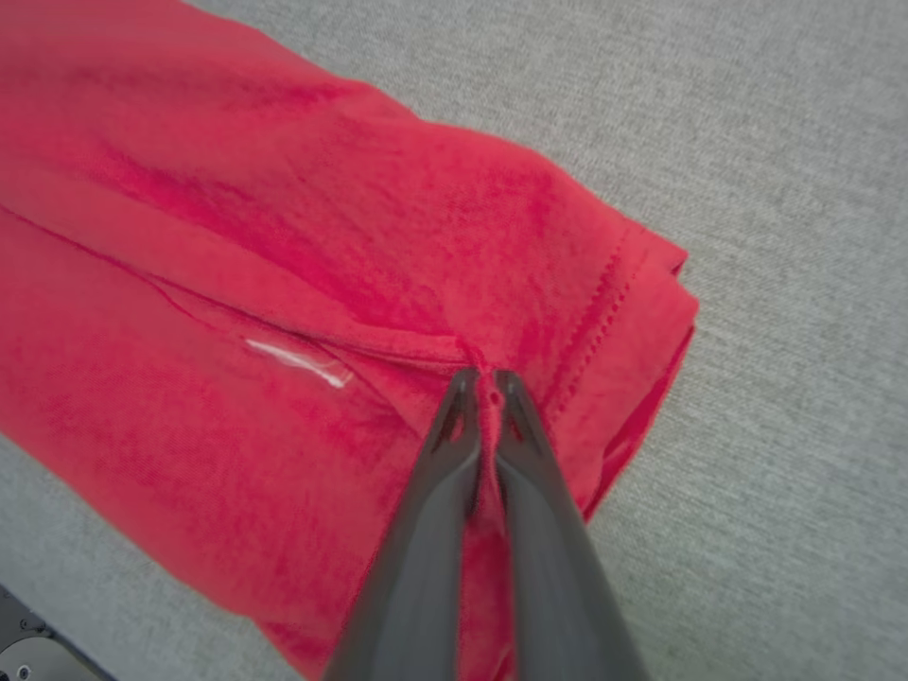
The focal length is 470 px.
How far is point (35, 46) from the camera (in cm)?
13.9
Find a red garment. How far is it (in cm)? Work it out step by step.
Pixel: (242, 284)
Opposite edges: (75, 490), (347, 79)
Span in pixels = sqrt((347 - 75)^2 + (490 - 79)^2) = 493 px
Actual span ≈ 13.4 cm
Distance from the camera = focal length * actual span / span in pixels = 470 * 13.4 / 493 = 12.8 cm
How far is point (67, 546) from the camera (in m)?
0.14
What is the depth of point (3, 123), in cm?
14.1
